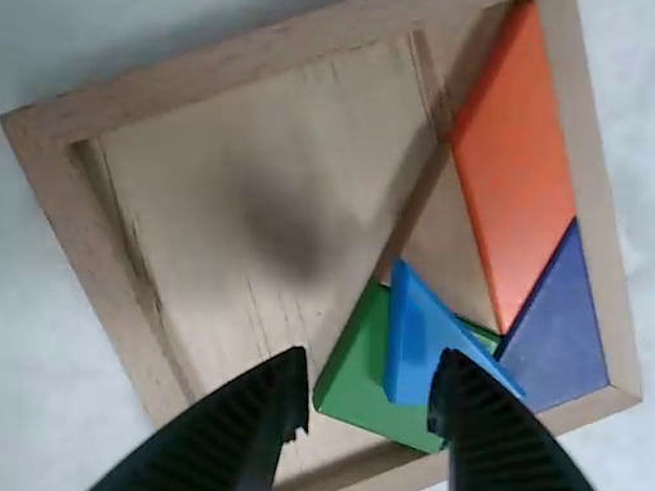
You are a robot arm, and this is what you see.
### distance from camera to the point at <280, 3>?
12.2 cm

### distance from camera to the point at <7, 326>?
13.2 cm

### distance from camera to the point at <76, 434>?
14.3 cm

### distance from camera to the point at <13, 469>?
14.3 cm

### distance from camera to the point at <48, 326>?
13.4 cm

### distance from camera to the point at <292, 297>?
14.1 cm

